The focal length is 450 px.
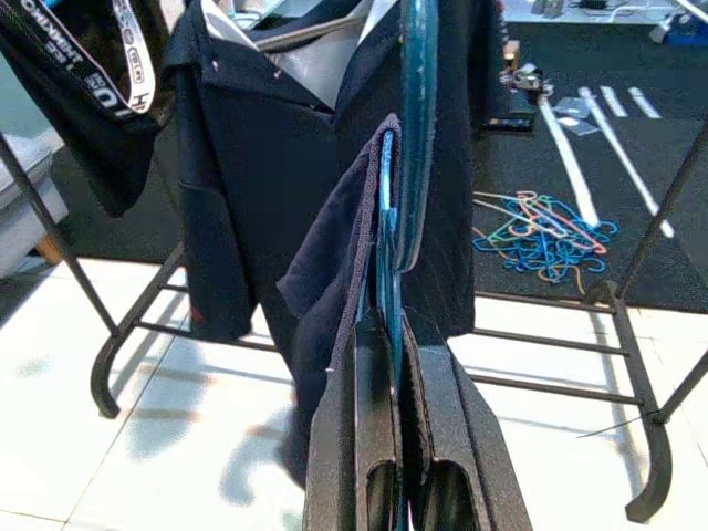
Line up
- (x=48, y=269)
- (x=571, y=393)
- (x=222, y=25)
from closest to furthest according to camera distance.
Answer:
(x=222, y=25), (x=571, y=393), (x=48, y=269)

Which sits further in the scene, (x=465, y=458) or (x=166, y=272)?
(x=166, y=272)

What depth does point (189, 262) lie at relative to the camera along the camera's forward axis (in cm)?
49.6

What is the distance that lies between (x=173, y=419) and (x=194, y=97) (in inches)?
30.44

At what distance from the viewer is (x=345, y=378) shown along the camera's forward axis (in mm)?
76

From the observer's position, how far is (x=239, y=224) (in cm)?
48.1

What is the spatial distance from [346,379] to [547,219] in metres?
1.43

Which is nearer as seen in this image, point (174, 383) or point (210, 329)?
point (210, 329)

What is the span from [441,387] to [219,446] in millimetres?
948

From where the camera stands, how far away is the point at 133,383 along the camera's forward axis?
102.3cm

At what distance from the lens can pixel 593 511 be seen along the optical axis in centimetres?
79.8

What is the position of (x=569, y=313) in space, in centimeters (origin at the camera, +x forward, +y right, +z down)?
(111.6, 53.4, 12.9)

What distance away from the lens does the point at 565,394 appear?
2.657 ft

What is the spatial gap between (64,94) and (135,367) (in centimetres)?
76.9

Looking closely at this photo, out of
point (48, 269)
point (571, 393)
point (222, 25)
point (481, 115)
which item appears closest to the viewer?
point (222, 25)

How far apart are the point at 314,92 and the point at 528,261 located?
97.6 centimetres

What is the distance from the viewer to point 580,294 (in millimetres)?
1146

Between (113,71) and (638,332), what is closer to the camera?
(113,71)

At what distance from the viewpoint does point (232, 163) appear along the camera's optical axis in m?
0.44

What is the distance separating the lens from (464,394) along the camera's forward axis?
77 mm

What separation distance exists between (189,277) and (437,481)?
484 millimetres

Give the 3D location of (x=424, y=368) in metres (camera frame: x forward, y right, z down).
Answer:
(0.080, 0.012, 0.019)

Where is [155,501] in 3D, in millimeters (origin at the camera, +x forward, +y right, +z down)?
(839, -372, 449)
